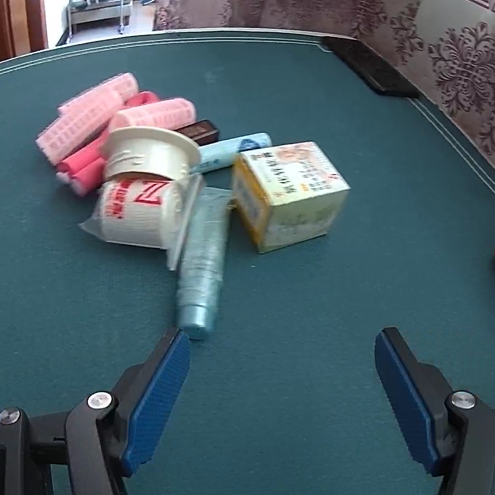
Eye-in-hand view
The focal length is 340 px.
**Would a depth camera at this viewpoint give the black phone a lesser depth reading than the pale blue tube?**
no

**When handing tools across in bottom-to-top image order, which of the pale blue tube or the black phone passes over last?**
the black phone

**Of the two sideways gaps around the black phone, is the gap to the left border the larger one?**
yes

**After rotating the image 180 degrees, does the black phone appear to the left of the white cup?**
yes

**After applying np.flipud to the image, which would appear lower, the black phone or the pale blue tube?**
the black phone

